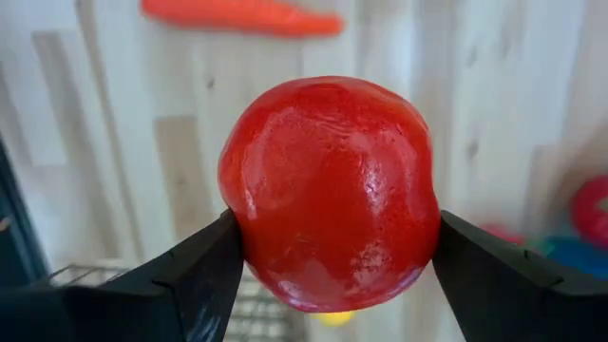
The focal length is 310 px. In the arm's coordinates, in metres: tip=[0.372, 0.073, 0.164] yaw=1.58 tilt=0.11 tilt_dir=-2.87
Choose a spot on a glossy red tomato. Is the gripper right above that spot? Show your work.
Glossy red tomato: at (332, 195)
Going straight down, the gripper lands at: (337, 224)
Offset right in the image ≈ -0.004 m
Offset up in the image ≈ 0.019 m
Image right, in the arm's axes = (cos(yaw), sin(yaw)) = (cos(1.58), sin(1.58)) = (-0.009, 1.000)
Image up, in the arm's axes = (-sin(yaw), cos(yaw)) = (-1.000, -0.009)
Move = offset right × image right + offset up × image up = -0.004 × (-0.009, 1.000) + 0.019 × (-1.000, -0.009) = (-0.019, -0.004) m
Target = tip + move = (0.372, 0.073) + (-0.019, -0.004) = (0.353, 0.069) m
Distance to move = √((-0.019)² + (-0.004)²) = 0.019 m
Lined up (within 0.02 m)? 0.019 < 0.02, so yes
